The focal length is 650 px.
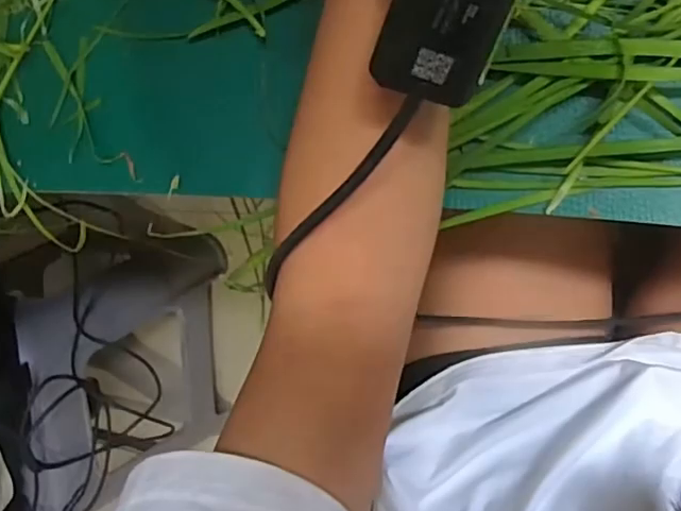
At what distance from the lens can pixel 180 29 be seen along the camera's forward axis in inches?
12.37

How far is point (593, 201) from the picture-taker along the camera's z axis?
26.7cm

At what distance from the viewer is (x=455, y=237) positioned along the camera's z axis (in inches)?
17.56

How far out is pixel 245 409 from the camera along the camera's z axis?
23.1 cm

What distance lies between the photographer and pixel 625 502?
334 millimetres

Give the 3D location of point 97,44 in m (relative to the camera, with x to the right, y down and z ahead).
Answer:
(-0.141, -0.113, 0.332)

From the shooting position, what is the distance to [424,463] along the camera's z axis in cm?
40.1

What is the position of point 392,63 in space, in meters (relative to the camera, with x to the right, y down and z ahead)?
(0.014, -0.057, 0.188)

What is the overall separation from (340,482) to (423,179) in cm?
11.5

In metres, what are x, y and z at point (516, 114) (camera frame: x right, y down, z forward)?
(0.072, -0.060, 0.264)

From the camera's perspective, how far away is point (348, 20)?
0.21m

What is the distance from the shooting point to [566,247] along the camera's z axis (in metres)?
0.44

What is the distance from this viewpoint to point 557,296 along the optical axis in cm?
45.1

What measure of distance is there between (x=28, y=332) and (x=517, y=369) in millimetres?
644
